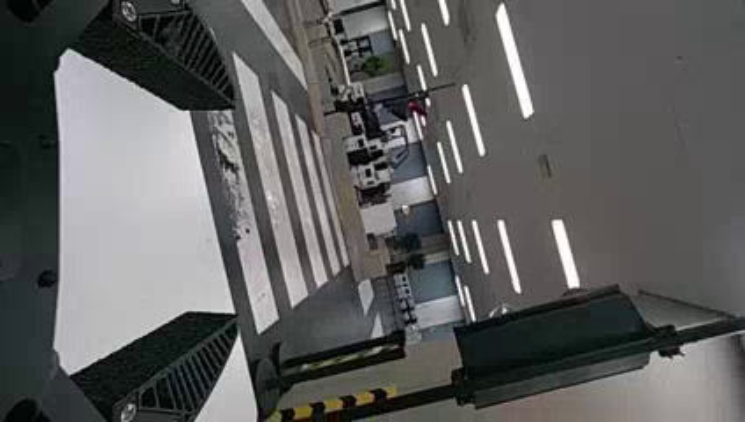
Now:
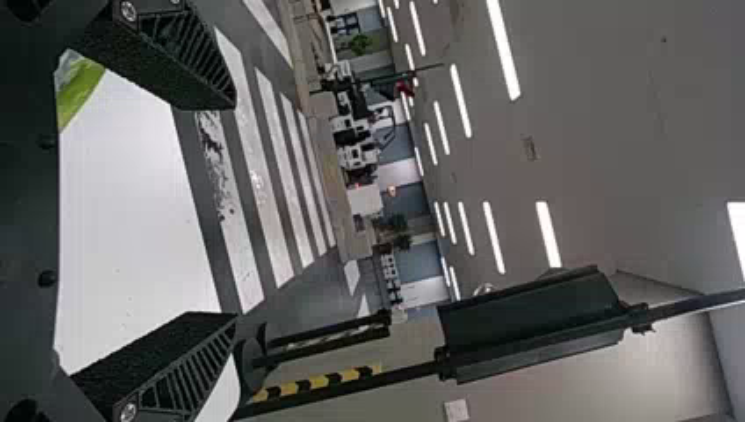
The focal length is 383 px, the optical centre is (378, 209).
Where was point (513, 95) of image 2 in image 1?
[527, 113]
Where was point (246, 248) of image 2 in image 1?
[261, 268]
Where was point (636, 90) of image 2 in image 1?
[653, 107]
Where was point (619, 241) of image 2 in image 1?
[640, 260]
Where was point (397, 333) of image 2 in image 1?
[413, 354]
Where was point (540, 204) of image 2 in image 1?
[556, 223]
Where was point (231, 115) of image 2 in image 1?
[248, 138]
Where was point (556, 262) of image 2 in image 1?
[574, 283]
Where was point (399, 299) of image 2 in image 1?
[413, 319]
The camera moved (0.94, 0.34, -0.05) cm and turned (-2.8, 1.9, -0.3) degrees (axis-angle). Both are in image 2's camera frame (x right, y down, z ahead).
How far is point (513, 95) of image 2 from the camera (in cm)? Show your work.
Same point in image 1: (527, 113)
Lens distortion: small
With the camera's turn undone = (527, 113) rotated by (2.8, -1.9, 0.3) degrees = (515, 95)
Disparity in x = 515 - 513 = 2 px, too small to triangulate
Depth by eye: about 416.9 cm
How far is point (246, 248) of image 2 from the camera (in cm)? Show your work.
Same point in image 1: (261, 268)
Lens distortion: small
With the camera's turn undone = (261, 268) rotated by (2.8, -1.9, 0.3) degrees = (247, 249)
Disparity in x = 247 - 246 = 1 px, too small to triangulate
Depth by eye: about 275.0 cm
